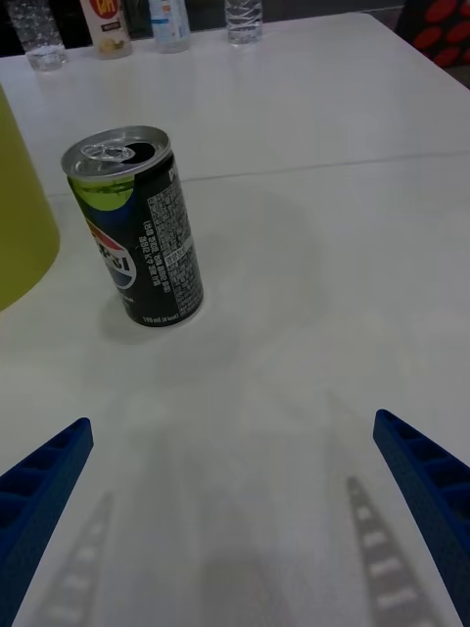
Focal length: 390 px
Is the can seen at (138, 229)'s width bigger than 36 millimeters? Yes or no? yes
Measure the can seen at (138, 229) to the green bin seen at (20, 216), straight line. 123 millimeters
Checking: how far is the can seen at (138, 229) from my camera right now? 185 millimeters
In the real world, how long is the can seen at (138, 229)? 111 millimeters
